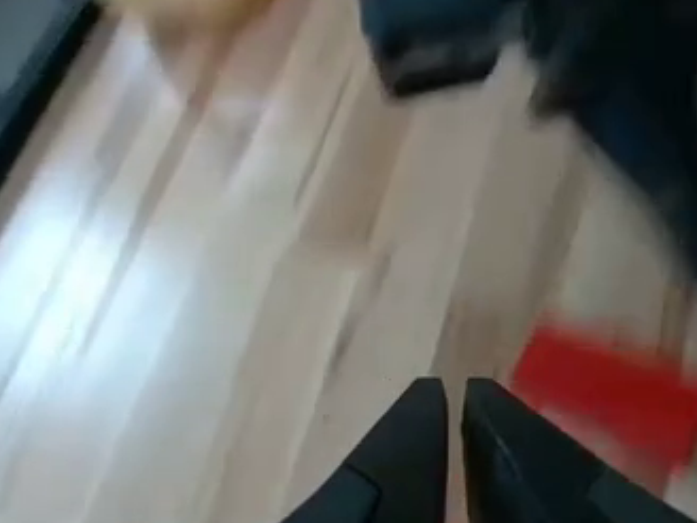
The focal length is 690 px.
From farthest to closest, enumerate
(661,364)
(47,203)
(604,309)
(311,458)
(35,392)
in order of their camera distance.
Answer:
(47,203), (35,392), (311,458), (604,309), (661,364)

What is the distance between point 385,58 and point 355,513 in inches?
3.92

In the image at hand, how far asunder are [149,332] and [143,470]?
0.067 meters

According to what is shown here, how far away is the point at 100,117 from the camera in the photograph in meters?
0.445

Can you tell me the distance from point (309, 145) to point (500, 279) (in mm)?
133

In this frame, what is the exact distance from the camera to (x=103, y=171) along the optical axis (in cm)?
41.4

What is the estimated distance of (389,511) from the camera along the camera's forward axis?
0.208ft

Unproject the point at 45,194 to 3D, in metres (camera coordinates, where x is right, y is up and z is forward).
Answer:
(-0.181, 0.040, 0.427)

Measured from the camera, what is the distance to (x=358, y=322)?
284 mm

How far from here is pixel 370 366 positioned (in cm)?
27.0

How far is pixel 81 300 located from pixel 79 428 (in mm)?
73

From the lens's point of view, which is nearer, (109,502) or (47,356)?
(109,502)

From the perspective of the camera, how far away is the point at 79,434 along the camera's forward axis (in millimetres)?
318

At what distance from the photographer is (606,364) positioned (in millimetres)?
218

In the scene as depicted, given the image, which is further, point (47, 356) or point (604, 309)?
point (47, 356)

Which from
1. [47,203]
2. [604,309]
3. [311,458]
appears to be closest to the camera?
[604,309]

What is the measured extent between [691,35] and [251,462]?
0.213 meters

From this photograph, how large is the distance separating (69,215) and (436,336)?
0.247m

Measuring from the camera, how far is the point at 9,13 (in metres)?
2.733

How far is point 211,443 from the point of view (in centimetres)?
28.4

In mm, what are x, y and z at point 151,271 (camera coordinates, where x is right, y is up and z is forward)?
(-98, -5, 352)

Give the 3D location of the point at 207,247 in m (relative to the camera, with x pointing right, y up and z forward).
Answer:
(-0.069, 0.006, 0.344)

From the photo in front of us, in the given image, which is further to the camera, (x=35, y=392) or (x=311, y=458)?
(x=35, y=392)
